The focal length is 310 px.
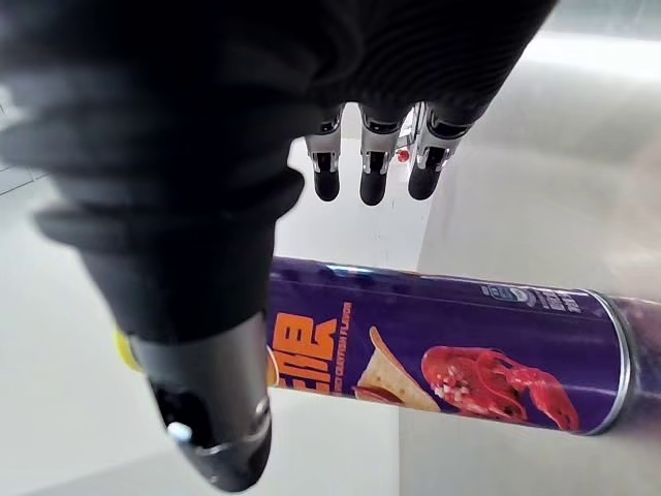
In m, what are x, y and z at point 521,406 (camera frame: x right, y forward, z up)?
(0.068, 0.107, -0.050)

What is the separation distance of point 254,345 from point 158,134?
4.3 centimetres

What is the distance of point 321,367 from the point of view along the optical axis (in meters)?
0.110

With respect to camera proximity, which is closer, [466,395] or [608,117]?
[466,395]

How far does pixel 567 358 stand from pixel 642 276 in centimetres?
6.9

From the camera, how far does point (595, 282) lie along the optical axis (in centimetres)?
16.3

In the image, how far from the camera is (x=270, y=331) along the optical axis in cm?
10.6

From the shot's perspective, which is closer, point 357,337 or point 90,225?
point 90,225

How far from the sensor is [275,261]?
0.118m

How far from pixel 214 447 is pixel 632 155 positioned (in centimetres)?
21.1

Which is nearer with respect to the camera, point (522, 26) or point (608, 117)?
point (522, 26)

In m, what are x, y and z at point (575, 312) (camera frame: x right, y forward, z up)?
(0.097, 0.120, -0.020)

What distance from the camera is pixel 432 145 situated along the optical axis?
0.521 feet

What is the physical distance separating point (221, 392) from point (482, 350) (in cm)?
8.2

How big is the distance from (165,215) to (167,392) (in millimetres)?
38

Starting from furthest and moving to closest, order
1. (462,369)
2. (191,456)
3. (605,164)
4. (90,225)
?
(605,164), (462,369), (191,456), (90,225)

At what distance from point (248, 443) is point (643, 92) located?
22.1 cm

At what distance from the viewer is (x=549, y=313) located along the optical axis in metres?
0.115

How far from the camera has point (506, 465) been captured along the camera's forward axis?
20.5 cm

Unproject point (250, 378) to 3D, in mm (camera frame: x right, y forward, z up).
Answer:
(-16, 68, -26)

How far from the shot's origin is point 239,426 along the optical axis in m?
0.071

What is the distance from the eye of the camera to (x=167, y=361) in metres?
0.058

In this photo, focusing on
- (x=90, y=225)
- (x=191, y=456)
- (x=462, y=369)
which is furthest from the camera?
(x=462, y=369)
